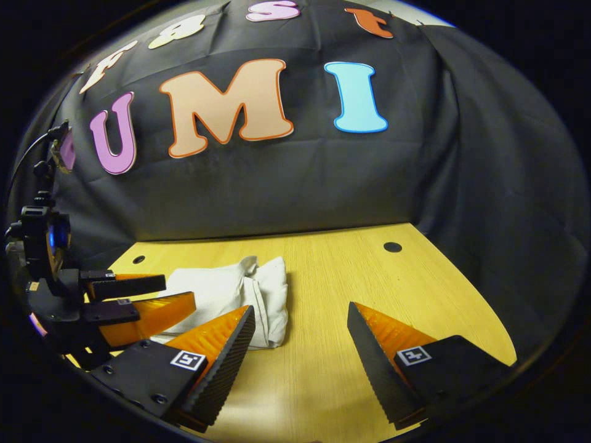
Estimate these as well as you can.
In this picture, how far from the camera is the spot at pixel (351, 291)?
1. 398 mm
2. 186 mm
1.
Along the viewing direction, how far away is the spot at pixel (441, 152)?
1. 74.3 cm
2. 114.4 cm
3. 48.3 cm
3.
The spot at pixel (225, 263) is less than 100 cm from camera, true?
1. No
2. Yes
2.
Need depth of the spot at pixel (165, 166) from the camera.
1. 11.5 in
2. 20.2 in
2.
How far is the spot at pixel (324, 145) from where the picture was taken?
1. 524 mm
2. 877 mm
1.
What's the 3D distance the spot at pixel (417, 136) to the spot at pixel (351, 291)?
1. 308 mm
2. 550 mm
2.
